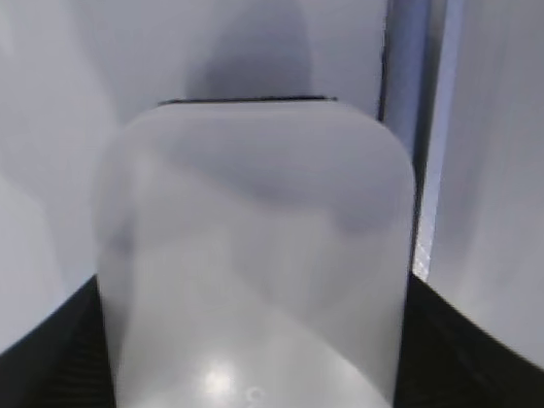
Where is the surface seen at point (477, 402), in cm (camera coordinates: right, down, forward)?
(2.8, 2.7, 7.1)

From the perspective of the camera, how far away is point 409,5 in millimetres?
126

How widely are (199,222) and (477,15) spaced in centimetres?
8.8

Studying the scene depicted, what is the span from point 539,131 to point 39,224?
0.14m

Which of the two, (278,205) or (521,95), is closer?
(278,205)

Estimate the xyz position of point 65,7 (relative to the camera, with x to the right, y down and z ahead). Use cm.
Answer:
(-5.0, -4.8, 12.1)

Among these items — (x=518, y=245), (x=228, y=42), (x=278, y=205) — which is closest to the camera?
(x=278, y=205)

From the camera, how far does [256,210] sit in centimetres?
10.4

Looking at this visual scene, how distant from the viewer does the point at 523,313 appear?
17.6 cm

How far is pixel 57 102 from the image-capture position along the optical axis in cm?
13.0

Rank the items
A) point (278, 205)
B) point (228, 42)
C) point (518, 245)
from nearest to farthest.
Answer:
point (278, 205), point (228, 42), point (518, 245)

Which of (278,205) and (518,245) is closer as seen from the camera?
(278,205)

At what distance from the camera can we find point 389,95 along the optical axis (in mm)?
136

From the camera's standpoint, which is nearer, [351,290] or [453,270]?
[351,290]

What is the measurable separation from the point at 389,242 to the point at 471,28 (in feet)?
0.21

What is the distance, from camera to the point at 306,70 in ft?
0.43

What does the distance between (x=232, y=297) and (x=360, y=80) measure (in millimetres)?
66

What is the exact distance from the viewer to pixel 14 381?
74 millimetres

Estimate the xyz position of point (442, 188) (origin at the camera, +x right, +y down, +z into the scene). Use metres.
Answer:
(0.050, -0.005, 0.151)

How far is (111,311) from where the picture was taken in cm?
10.0

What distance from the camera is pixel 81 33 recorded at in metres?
0.12

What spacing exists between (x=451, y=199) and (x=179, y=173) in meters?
0.09
